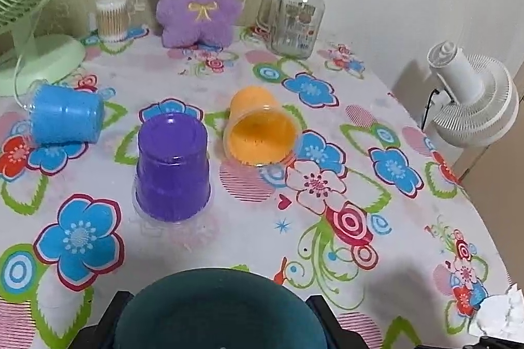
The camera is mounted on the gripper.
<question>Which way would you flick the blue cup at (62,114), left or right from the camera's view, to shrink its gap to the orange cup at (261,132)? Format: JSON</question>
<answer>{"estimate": "right"}</answer>
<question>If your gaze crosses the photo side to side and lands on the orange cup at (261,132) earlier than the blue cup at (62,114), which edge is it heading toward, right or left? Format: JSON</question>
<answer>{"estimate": "left"}</answer>
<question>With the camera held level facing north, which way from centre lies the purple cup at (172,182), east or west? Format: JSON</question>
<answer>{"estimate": "west"}</answer>
